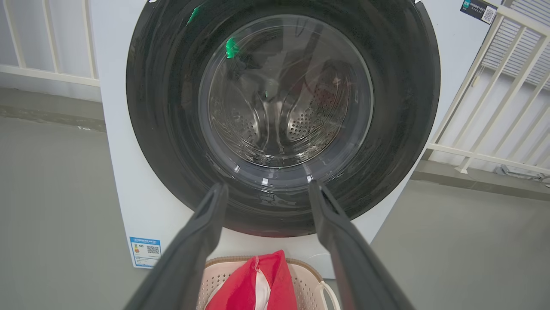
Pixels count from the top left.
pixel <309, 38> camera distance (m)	0.31
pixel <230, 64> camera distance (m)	0.32
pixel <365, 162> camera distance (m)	0.37
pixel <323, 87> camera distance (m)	0.35
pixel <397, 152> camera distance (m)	0.34
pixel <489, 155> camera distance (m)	1.12
